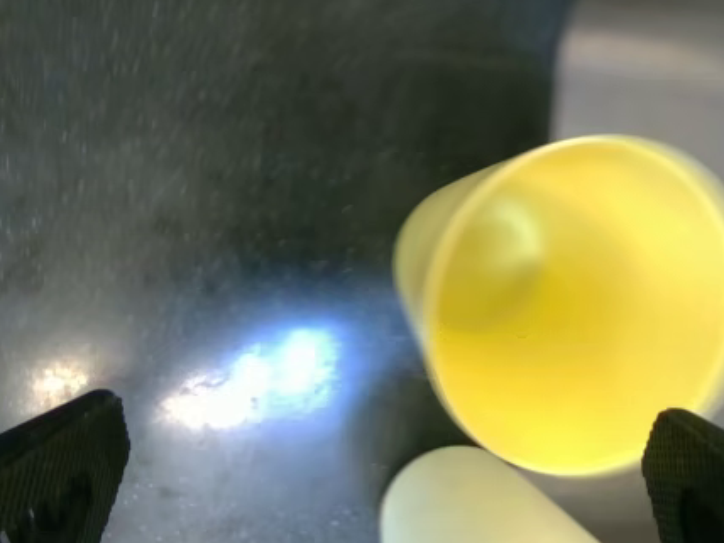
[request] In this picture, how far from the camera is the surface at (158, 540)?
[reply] 0.194 meters
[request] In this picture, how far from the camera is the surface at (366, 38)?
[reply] 0.186 meters
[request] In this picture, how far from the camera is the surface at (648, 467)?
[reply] 0.092 meters
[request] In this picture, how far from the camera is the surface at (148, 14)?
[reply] 0.172 meters
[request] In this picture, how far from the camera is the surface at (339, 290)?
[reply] 0.196 meters
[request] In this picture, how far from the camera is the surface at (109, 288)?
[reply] 0.181 meters
